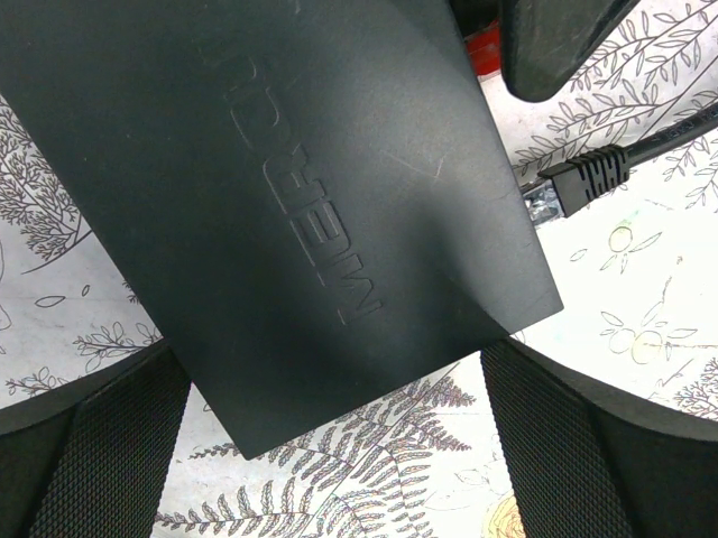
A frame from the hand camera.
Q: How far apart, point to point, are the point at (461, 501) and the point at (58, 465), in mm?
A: About 145mm.
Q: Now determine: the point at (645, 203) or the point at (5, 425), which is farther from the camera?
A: The point at (645, 203) is the more distant one.
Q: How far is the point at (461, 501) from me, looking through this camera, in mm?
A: 179mm.
